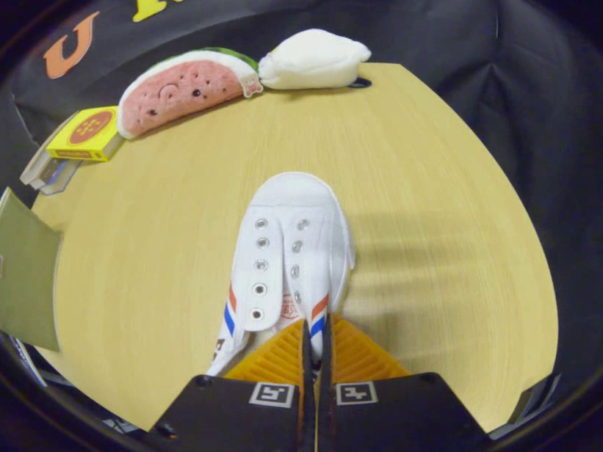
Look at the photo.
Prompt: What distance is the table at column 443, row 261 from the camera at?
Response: It's 6.2in away.

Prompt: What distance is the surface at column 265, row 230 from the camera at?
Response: It's 6.5in away.

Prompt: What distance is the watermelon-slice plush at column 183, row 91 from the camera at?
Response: It's 11.7in away.

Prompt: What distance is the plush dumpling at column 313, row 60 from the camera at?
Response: It's 10.5in away.

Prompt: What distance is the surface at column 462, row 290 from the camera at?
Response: It's 5.6in away.

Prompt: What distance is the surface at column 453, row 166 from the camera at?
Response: It's 8.1in away.

